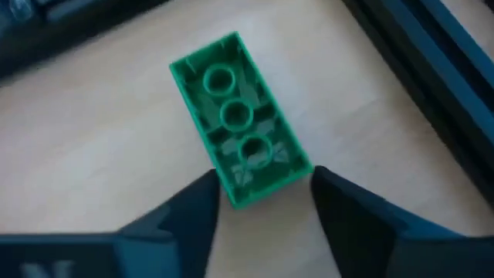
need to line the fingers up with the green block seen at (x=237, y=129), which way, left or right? Left
